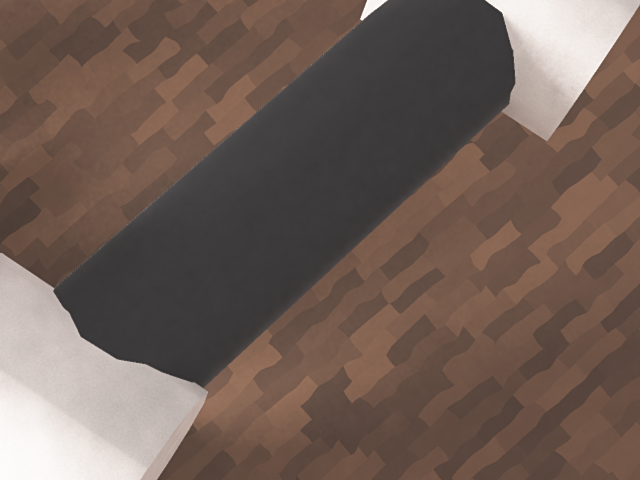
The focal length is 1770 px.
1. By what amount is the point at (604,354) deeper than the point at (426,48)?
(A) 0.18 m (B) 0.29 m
(B)
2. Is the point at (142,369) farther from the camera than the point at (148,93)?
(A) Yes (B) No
(B)
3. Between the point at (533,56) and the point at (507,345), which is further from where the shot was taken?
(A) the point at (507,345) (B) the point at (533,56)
(A)
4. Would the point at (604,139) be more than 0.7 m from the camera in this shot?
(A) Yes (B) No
(A)
